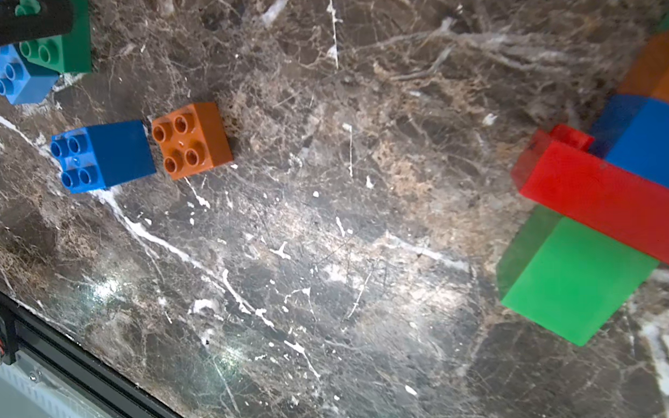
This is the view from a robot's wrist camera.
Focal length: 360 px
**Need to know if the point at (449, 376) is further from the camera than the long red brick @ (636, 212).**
yes

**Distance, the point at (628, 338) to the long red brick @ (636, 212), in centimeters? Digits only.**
7.3

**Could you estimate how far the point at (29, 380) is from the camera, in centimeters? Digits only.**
36.3

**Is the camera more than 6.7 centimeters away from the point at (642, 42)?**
yes

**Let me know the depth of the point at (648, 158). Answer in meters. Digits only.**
0.123

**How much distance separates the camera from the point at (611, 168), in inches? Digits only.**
5.0

